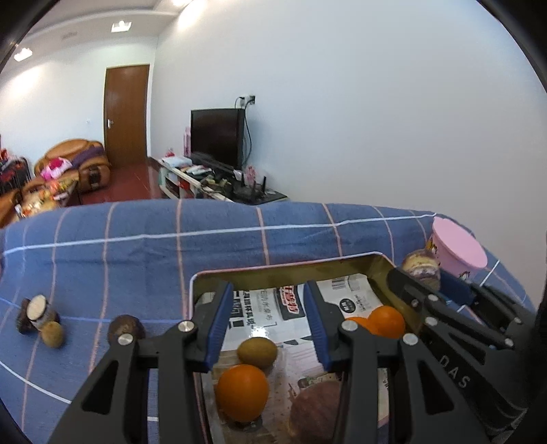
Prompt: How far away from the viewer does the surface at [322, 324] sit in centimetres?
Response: It's roughly 8.1 cm from the lens.

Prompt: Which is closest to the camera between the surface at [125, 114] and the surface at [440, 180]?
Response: The surface at [440, 180], by the look of it.

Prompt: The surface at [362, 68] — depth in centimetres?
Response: I'd estimate 72.2 cm.

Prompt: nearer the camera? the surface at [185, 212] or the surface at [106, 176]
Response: The surface at [185, 212] is the nearer one.

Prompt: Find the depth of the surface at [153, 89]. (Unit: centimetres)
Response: Looks like 272.8 cm.

